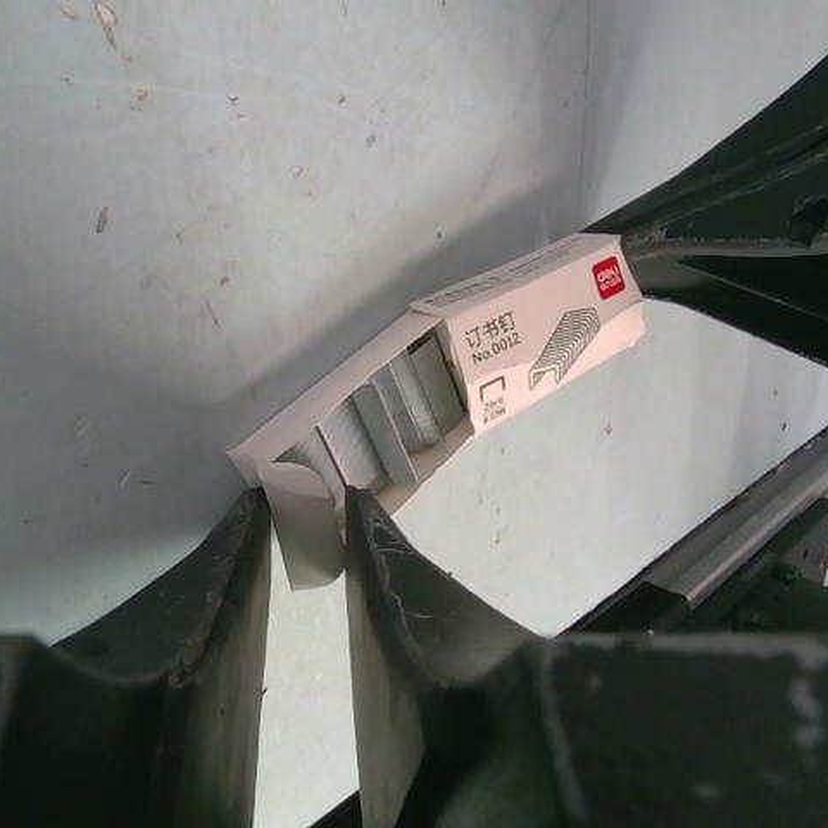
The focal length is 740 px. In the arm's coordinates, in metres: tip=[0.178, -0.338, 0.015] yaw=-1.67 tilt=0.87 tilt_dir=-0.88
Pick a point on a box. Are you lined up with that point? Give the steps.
Box: pixel (520, 328)
Where the gripper would land if lowered straight down: (304, 504)
Gap right in the picture ~ 0.050 m
Gap up in the picture ~ 0.031 m
Picture right, in the arm's axes = (cos(yaw), sin(yaw)) = (cos(-1.67), sin(-1.67)) = (-0.099, -0.995)
Picture up, in the arm's axes = (-sin(yaw), cos(yaw)) = (0.995, -0.099)
Move = gap right * picture right + gap up * picture up = 0.050 * (-0.099, -0.995) + 0.031 * (0.995, -0.099) = (0.026, -0.053) m
New position = tip + move = (0.178, -0.338) + (0.026, -0.053) = (0.204, -0.391) m
Distance to move = sqrt(0.026**2 + (-0.053)**2) = 0.059 m
Lined up (within 0.02 m)? 0.059 >= 0.02, so no
